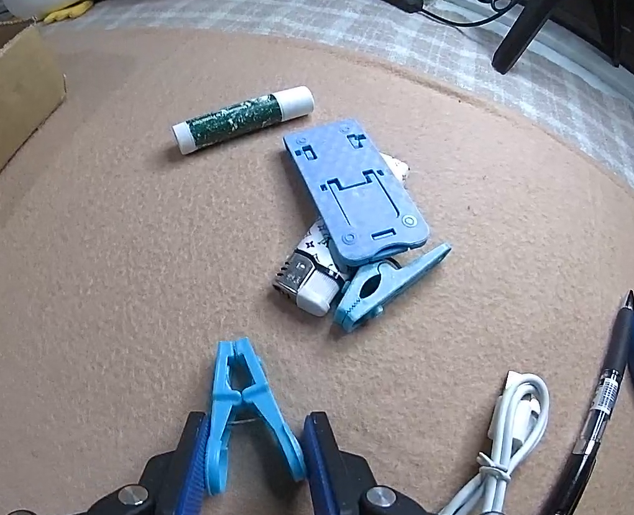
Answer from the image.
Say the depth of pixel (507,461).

107 mm.

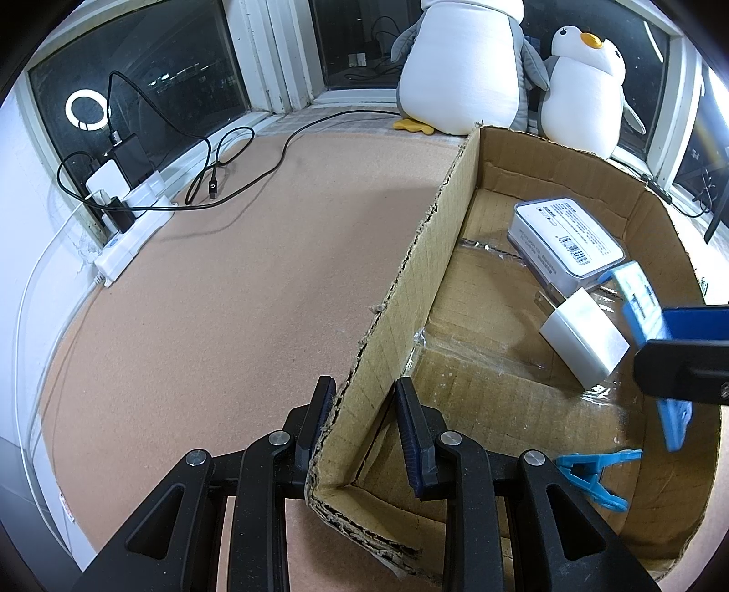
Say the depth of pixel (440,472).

69 mm.

